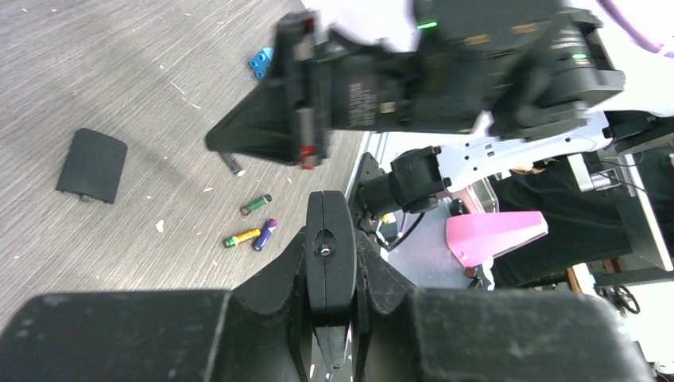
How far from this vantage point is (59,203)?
252 mm

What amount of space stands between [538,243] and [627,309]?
11.444 ft

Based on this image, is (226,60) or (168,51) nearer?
(168,51)

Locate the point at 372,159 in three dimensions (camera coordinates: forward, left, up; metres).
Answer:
(0.632, -0.065, 0.059)

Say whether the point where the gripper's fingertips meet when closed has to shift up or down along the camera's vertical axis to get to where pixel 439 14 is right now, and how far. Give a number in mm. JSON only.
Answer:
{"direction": "up", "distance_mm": 101}

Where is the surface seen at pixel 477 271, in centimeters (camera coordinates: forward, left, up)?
(85.4, -35.0, -19.9)

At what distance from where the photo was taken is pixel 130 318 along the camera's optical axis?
0.107 feet

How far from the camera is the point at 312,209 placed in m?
0.097

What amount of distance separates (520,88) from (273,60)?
159 mm

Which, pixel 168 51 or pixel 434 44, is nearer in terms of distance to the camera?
pixel 434 44

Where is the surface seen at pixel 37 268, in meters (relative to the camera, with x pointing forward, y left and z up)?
(0.231, 0.204, -0.052)

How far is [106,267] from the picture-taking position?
0.862 ft

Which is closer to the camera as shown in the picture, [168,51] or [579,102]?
[579,102]

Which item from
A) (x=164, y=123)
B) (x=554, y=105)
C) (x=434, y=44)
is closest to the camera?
(x=434, y=44)

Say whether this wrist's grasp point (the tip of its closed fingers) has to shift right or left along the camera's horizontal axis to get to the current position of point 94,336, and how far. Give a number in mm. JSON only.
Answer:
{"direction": "left", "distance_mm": 19}

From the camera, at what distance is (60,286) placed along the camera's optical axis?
0.779 feet

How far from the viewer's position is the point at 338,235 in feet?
0.304

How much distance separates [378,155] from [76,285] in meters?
0.529

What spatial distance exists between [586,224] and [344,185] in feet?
3.107

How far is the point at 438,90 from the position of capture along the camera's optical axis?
197 millimetres

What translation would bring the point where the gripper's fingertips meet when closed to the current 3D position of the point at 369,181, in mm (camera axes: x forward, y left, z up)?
(411, -57, 36)

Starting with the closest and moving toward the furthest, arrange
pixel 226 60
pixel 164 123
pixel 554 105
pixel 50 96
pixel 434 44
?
1. pixel 434 44
2. pixel 554 105
3. pixel 50 96
4. pixel 164 123
5. pixel 226 60

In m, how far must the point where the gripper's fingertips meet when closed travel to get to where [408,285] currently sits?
0.070

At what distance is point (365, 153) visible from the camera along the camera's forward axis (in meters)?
0.624

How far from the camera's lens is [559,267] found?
1.155 metres

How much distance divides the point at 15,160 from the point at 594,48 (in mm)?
413

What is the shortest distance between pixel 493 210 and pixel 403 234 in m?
0.555
